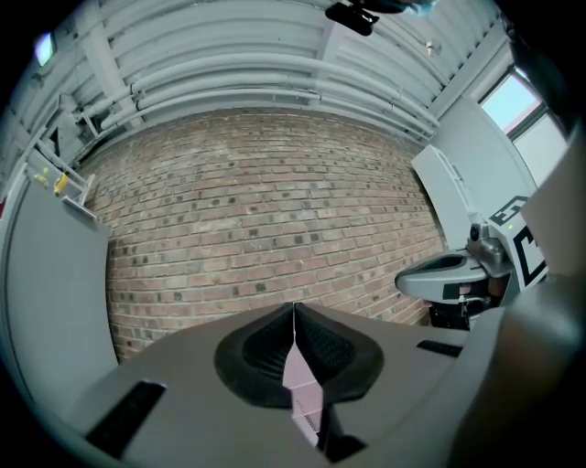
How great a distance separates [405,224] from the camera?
2.554ft

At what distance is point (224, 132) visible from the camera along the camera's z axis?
751mm

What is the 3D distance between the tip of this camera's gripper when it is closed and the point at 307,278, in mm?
484

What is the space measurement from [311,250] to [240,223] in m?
0.34

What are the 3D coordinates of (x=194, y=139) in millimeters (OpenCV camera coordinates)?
(-655, -644, 697)

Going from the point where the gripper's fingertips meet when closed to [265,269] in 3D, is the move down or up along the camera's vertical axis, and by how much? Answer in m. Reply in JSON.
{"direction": "down", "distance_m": 0.088}

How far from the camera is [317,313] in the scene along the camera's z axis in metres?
0.08

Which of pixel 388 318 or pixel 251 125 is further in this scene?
pixel 251 125

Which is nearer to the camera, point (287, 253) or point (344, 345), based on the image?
point (344, 345)

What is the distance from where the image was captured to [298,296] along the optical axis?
0.54m

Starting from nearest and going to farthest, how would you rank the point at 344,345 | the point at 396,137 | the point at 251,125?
the point at 344,345
the point at 251,125
the point at 396,137

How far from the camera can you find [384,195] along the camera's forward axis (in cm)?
81.3

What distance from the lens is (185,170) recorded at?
2.028ft

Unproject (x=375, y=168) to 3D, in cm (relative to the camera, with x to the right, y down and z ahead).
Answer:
(62.8, -50.2, 88.5)

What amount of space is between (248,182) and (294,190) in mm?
238

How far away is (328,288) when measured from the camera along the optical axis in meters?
0.57

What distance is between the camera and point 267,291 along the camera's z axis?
53.0cm

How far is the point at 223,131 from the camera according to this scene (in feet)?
2.47

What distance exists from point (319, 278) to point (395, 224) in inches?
24.46

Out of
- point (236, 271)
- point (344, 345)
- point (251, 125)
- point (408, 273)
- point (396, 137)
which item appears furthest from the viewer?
point (396, 137)

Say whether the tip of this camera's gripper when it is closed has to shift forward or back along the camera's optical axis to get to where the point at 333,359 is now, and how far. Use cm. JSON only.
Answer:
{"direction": "back", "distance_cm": 5.1}

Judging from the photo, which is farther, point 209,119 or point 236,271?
point 209,119

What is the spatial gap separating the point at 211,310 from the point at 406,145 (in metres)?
2.34

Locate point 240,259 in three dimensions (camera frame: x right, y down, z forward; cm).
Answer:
(-21.5, 10.0, 54.6)

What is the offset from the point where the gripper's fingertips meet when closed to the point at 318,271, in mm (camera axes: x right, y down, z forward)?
(106, 106, 480)

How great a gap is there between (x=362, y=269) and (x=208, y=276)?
701 millimetres

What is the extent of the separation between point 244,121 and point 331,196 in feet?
2.83
